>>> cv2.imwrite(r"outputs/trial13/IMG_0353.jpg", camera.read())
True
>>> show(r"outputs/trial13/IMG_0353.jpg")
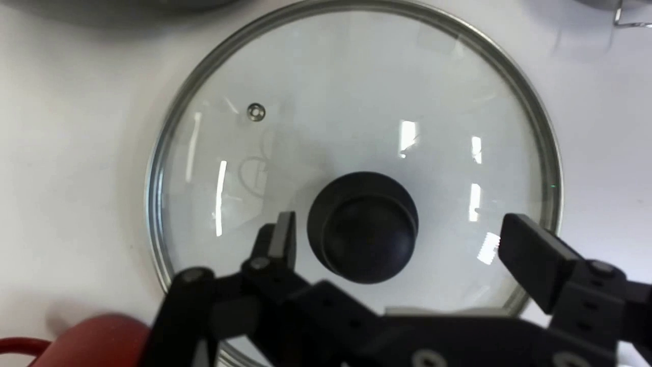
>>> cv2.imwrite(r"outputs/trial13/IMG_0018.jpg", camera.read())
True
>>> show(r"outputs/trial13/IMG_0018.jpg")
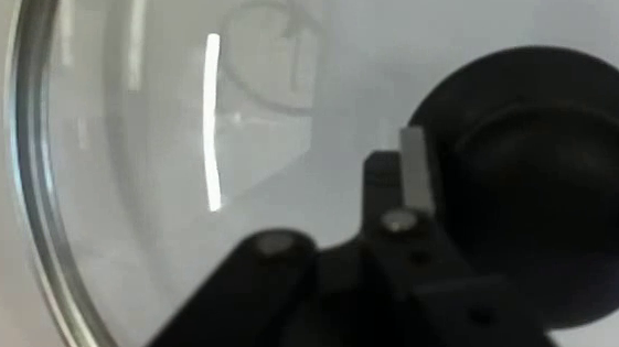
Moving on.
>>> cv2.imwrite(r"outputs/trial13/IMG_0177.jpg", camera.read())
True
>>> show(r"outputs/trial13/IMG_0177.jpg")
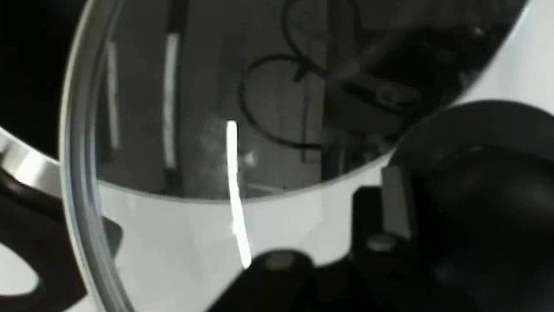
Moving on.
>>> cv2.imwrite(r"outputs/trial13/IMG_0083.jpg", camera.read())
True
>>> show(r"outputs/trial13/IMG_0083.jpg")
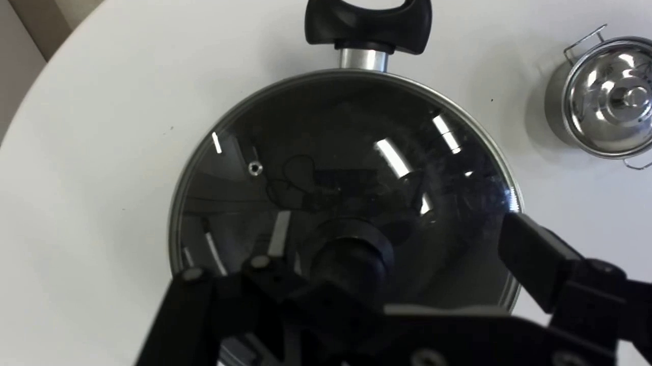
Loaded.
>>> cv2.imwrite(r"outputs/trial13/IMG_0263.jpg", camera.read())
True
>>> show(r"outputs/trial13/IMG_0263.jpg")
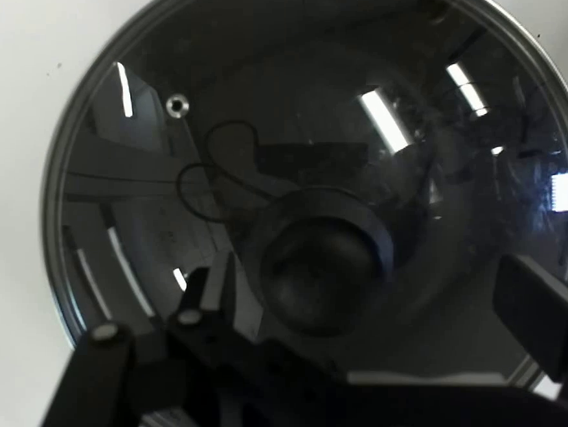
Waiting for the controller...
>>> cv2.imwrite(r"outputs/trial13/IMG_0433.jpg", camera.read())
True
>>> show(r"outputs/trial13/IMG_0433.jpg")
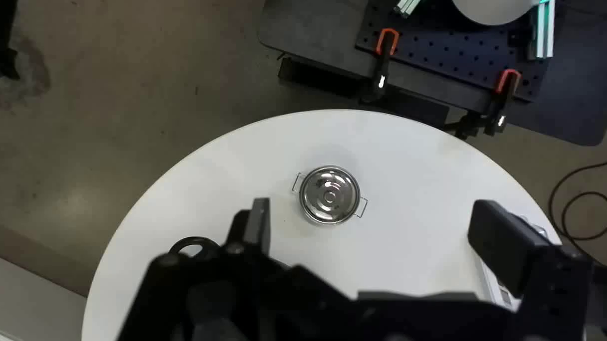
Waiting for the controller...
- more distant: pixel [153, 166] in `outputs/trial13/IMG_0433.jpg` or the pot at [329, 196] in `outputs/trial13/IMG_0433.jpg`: pixel [153, 166] in `outputs/trial13/IMG_0433.jpg`
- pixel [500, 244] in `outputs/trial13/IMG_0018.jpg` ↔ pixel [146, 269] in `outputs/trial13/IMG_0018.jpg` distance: 12.5 centimetres
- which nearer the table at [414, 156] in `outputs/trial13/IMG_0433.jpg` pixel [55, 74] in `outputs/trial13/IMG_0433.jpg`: the table at [414, 156] in `outputs/trial13/IMG_0433.jpg`
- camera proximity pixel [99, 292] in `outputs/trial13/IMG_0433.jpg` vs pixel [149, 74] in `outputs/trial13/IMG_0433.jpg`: pixel [99, 292] in `outputs/trial13/IMG_0433.jpg`
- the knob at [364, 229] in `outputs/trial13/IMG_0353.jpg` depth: 19.3 centimetres
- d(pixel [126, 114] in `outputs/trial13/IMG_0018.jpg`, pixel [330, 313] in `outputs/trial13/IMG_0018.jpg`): 12.9 centimetres
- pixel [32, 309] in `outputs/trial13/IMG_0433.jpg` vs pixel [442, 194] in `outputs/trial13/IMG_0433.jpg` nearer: pixel [442, 194] in `outputs/trial13/IMG_0433.jpg`
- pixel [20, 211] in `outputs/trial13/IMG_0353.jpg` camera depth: 23.1 centimetres
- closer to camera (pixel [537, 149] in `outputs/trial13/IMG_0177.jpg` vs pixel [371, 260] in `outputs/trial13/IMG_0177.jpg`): pixel [371, 260] in `outputs/trial13/IMG_0177.jpg`
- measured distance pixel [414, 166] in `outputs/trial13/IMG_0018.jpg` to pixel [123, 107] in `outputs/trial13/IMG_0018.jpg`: 10.9 centimetres
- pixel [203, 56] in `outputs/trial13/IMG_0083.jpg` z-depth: 36.6 centimetres
